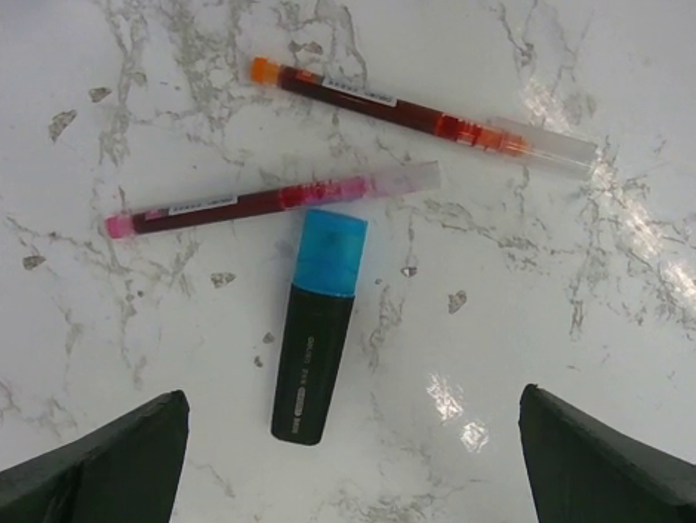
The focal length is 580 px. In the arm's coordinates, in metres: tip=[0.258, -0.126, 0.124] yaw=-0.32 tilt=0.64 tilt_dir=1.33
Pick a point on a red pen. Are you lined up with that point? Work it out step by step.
Red pen: pixel (268, 200)
Spot straight below the gripper: (370, 309)
Gap right in the picture ≈ -0.041 m
Gap up in the picture ≈ 0.048 m
Picture right, in the arm's axes = (cos(yaw), sin(yaw)) = (cos(-0.32), sin(-0.32)) = (0.949, -0.315)
Picture up, in the arm's axes = (-sin(yaw), cos(yaw)) = (0.315, 0.949)
Move = gap right × picture right + gap up × picture up = -0.041 × (0.949, -0.315) + 0.048 × (0.315, 0.949) = (-0.024, 0.058) m
New position = tip + move = (0.258, -0.126) + (-0.024, 0.058) = (0.234, -0.068) m
Length of the move = √((-0.024)² + 0.058²) = 0.063 m
Lined up (within 0.02 m)? 0.063 ≥ 0.02, so no
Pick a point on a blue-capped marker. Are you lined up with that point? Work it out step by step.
Blue-capped marker: pixel (316, 335)
Spot straight below the gripper: (370, 309)
Gap right in the picture ≈ -0.023 m
Gap up in the picture ≈ -0.008 m
Picture right, in the arm's axes = (cos(yaw), sin(yaw)) = (cos(-0.32), sin(-0.32)) = (0.949, -0.315)
Picture up, in the arm's axes = (-sin(yaw), cos(yaw)) = (0.315, 0.949)
Move = gap right × picture right + gap up × picture up = -0.023 × (0.949, -0.315) + (-0.008) × (0.315, 0.949) = (-0.024, 0.000) m
New position = tip + move = (0.258, -0.126) + (-0.024, 0.000) = (0.234, -0.126) m
Length of the move = √((-0.024)² + 0.000²) = 0.024 m
Lined up (within 0.02 m)? 0.024 ≥ 0.02, so no
